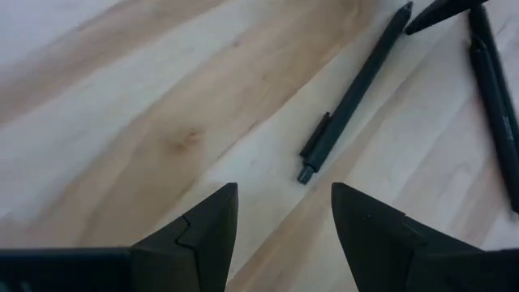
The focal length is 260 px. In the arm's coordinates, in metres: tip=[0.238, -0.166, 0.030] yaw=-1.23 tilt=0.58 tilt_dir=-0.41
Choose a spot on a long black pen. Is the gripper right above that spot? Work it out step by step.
Long black pen: pixel (321, 142)
Spot straight below the gripper: (260, 188)
Offset right in the image ≈ 0.033 m
Offset up in the image ≈ 0.024 m
Image right, in the arm's axes = (cos(yaw), sin(yaw)) = (cos(-1.23), sin(-1.23)) = (0.334, -0.942)
Image up, in the arm's axes = (-sin(yaw), cos(yaw)) = (0.942, 0.334)
Move = offset right · image right + offset up · image up = 0.033 · (0.334, -0.942) + 0.024 · (0.942, 0.334) = (0.034, -0.023) m
New position = tip + move = (0.238, -0.166) + (0.034, -0.023) = (0.272, -0.189) m
Distance to move = √(0.034² + (-0.023)²) = 0.041 m
Lined up (within 0.02 m)? 0.041 ≥ 0.02, so no
